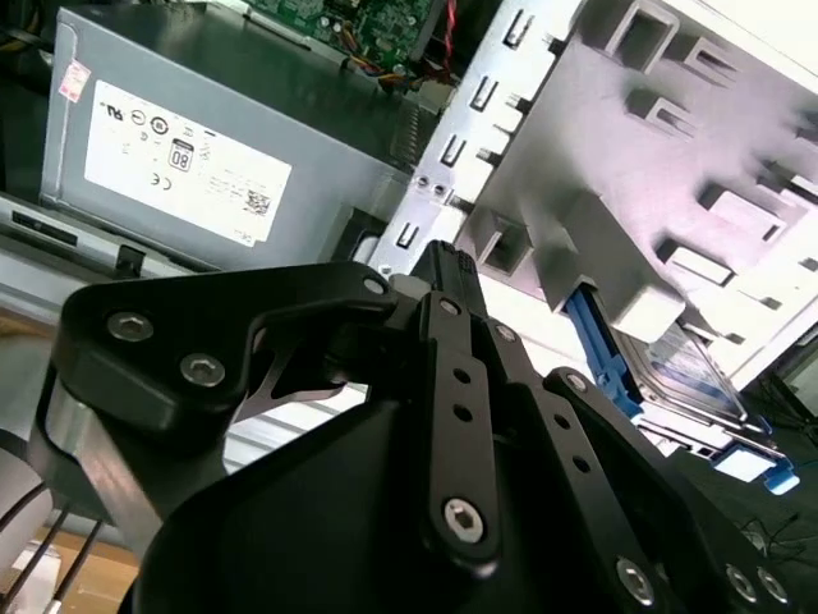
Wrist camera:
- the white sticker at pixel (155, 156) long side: 78 mm
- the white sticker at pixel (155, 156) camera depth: 202 mm
